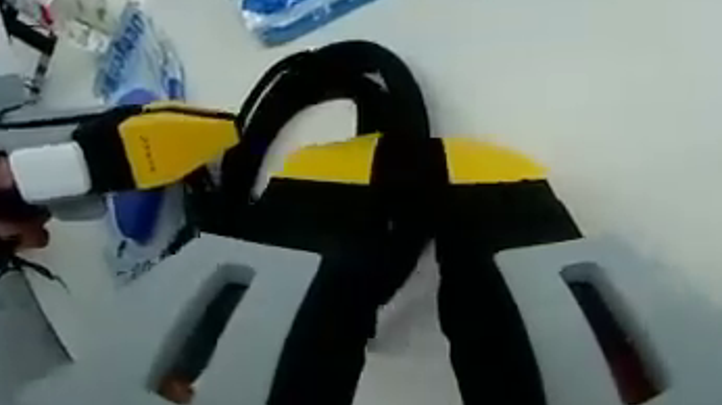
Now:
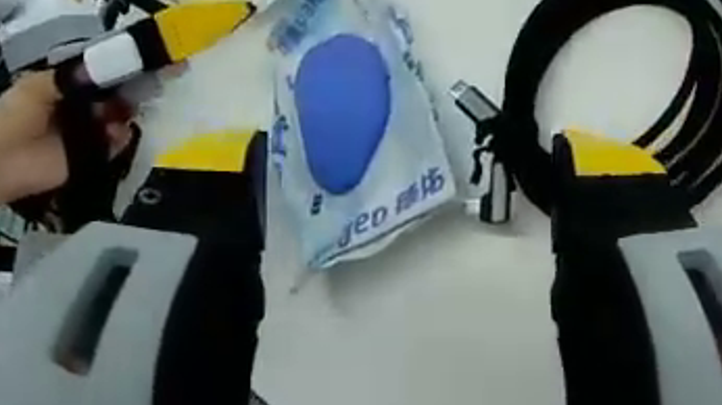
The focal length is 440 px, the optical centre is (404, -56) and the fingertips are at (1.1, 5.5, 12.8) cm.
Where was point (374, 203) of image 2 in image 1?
[149, 254]
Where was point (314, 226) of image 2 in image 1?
[118, 264]
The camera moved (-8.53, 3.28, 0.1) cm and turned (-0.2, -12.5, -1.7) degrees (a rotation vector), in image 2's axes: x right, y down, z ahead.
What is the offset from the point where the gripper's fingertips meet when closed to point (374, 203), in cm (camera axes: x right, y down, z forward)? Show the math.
Match in image 1: (149, 254)
Lens distortion: too large to triangulate
Depth by eye ≈ 17.8 cm
Right of the camera ≈ -1.4 cm
Down from the camera ≈ 12.0 cm
From the fingertips = (right, down, depth) - fingertips = (-1.4, 12.0, 17.8) - (1.1, 5.5, 12.8) = (-2.5, 6.5, 5.0) cm
Between the fingers? no
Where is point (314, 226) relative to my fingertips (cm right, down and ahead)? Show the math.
Match in image 1: (118, 264)
Lens distortion: too large to triangulate
Depth by eye ≈ 19.7 cm
Right of the camera ≈ -4.8 cm
Down from the camera ≈ 15.1 cm
From the fingertips = (right, down, depth) - fingertips = (-4.8, 15.1, 19.7) - (1.1, 5.5, 12.8) = (-5.9, 9.6, 6.9) cm
Between the fingers? no
